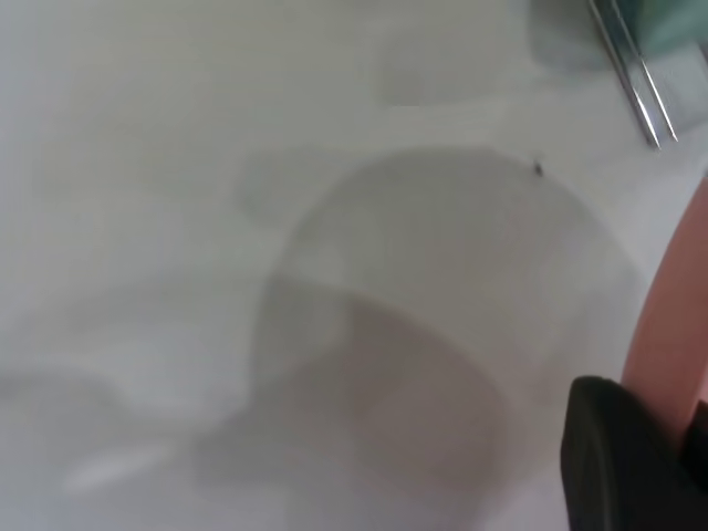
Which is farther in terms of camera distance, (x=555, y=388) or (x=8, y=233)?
(x=555, y=388)

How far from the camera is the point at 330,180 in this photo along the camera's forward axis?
0.766 feet

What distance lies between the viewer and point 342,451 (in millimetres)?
221

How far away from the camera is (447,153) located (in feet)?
0.86

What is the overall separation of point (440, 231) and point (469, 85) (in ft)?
0.21

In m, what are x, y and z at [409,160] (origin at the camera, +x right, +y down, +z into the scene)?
(0.018, -0.042, 0.252)

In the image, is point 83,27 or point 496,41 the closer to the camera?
point 83,27

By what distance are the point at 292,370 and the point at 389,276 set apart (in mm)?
50

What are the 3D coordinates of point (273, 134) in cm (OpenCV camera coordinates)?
(-2.9, -4.7, 22.6)

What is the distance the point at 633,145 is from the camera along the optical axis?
0.32 meters

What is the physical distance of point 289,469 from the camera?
0.21 meters

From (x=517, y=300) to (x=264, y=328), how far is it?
105mm

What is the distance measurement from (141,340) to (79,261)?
0.03 meters

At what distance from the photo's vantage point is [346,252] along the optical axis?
232mm

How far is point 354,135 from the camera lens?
0.792ft

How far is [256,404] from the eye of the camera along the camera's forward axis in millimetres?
209

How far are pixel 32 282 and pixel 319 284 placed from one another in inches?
3.34

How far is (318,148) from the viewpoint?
23.3cm

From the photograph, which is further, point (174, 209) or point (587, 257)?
point (587, 257)

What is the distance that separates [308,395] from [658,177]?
0.20 metres

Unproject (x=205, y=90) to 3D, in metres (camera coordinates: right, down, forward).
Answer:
(-0.050, -0.059, 0.218)
